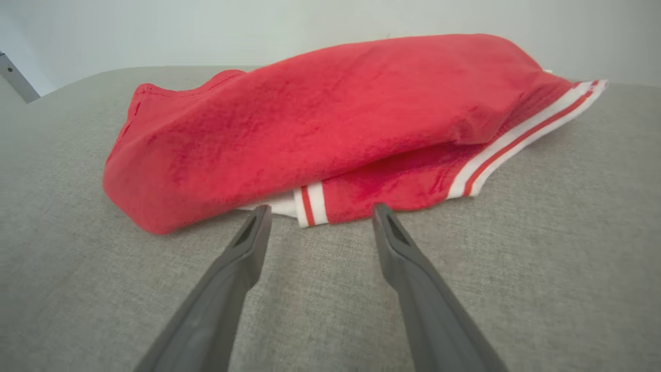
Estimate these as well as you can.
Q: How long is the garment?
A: The longest measurement of the garment is around 31.3 centimetres.
